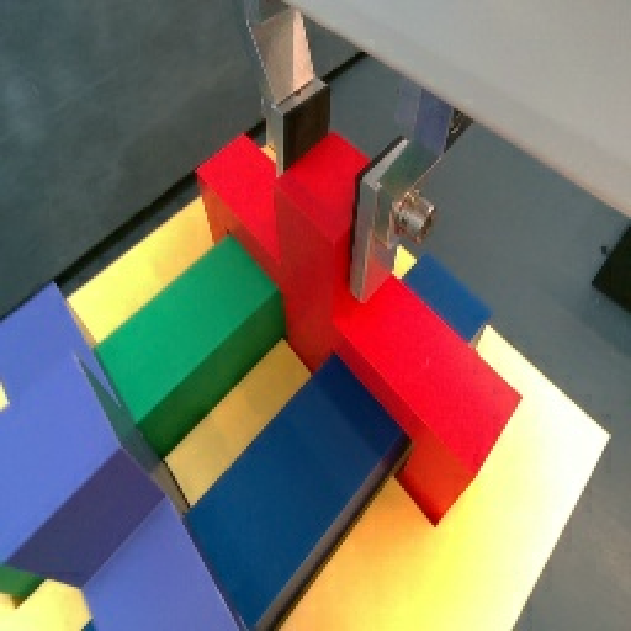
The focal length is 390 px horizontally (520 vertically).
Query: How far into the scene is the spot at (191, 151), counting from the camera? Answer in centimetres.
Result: 32.7 centimeters.
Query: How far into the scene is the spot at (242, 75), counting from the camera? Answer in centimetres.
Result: 34.5 centimeters.
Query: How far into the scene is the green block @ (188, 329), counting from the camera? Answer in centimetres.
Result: 16.7 centimeters.
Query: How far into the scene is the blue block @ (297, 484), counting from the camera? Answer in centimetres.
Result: 13.5 centimeters.
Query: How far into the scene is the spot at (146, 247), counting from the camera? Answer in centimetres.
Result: 22.7 centimeters.
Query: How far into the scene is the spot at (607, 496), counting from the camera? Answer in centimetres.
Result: 20.9 centimeters.
